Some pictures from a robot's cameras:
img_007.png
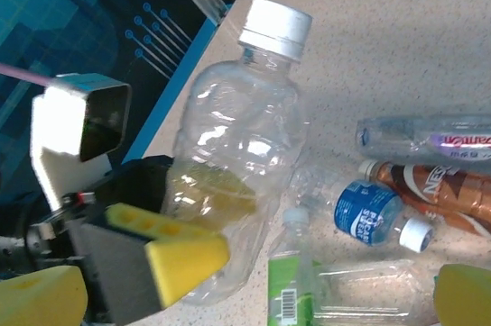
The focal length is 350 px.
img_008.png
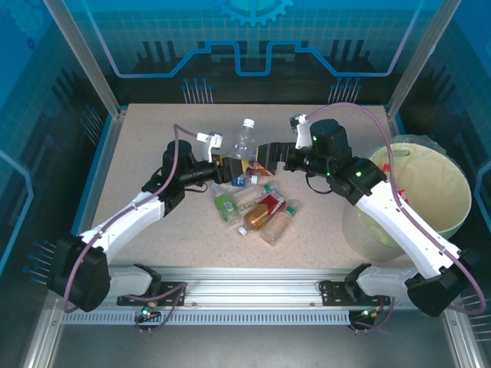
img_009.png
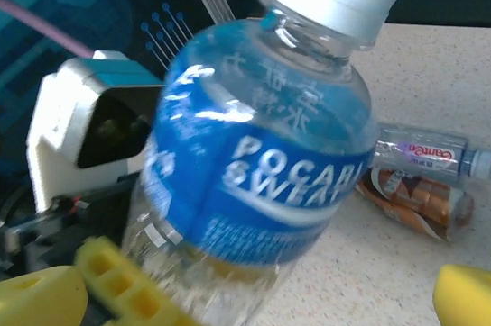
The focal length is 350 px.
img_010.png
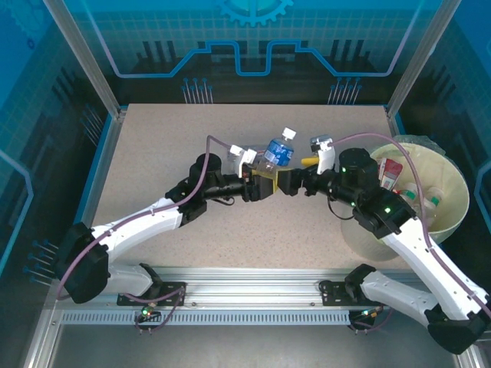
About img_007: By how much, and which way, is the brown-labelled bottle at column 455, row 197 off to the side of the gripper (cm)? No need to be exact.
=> right: 18 cm
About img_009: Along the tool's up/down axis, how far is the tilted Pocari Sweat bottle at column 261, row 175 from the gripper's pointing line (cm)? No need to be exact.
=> up: 3 cm
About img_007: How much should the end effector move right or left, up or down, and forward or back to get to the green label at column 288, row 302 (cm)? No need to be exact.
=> right: 3 cm / down: 23 cm / forward: 19 cm
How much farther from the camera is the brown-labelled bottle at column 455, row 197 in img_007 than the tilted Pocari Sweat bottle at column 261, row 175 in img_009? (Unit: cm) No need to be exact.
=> 23 cm
